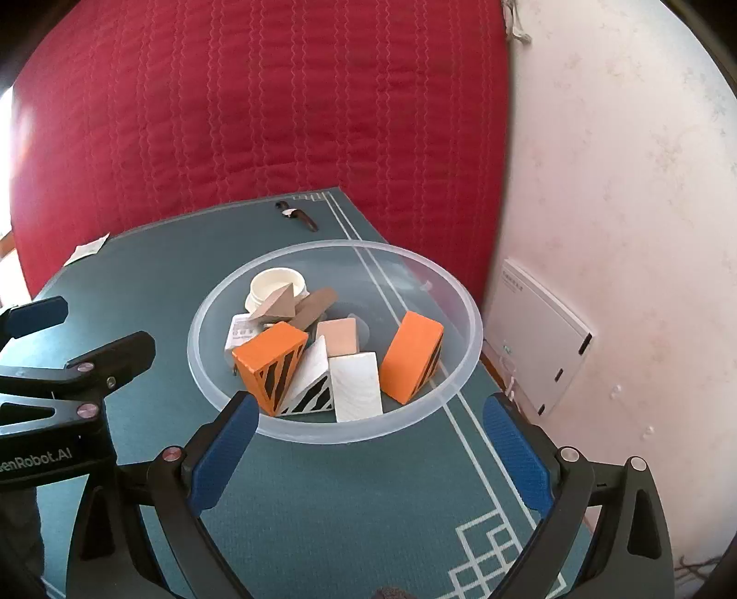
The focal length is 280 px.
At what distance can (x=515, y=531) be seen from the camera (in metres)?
0.106

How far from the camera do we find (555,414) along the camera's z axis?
2.165 feet

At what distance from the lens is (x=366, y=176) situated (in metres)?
0.647

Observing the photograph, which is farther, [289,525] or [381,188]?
[381,188]

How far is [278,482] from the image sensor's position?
13.6 centimetres

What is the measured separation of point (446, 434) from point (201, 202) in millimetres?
702

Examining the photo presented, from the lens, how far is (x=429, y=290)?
268mm

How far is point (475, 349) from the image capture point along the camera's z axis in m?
0.176

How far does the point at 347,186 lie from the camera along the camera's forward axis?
651 millimetres

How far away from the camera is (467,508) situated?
0.401ft

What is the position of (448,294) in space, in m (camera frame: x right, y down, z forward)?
(0.072, -0.015, 0.245)

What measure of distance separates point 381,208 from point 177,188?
1.730ft

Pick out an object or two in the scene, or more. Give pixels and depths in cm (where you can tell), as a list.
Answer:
- white block (357, 385): 17.1 cm
- white wall (622, 184)
- white striped wedge (311, 380): 15.5 cm
- clear plastic bowl (461, 369)
- white round lid (277, 284)
- pale wooden block (336, 337): 20.1 cm

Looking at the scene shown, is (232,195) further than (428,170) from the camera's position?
No

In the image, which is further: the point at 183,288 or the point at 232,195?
the point at 232,195

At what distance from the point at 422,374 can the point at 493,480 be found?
0.084m

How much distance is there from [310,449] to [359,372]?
0.057 meters

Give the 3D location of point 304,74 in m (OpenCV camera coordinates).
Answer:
(-0.143, -0.536, 0.467)
